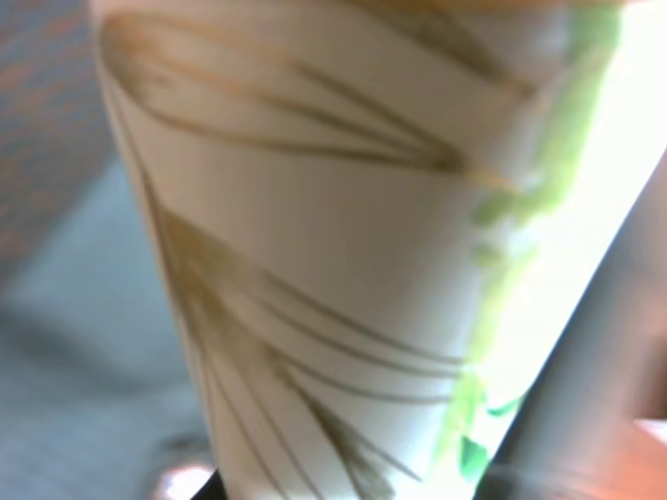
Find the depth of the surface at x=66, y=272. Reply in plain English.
358 millimeters or so.
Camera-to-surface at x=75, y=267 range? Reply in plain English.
361 millimeters from the camera.
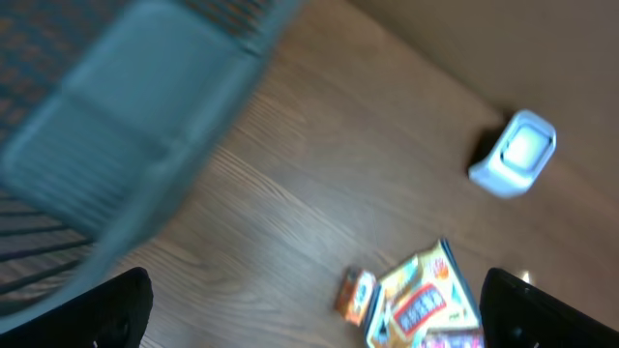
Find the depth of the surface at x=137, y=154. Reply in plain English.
453 millimeters or so.
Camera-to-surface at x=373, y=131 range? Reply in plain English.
567 millimeters from the camera.
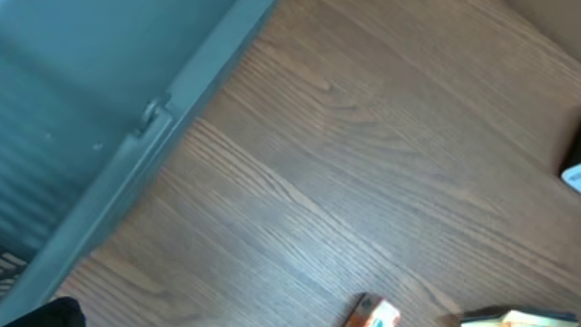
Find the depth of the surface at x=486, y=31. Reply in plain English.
604 millimeters or so.
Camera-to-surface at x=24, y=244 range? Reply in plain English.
445 millimeters from the camera.
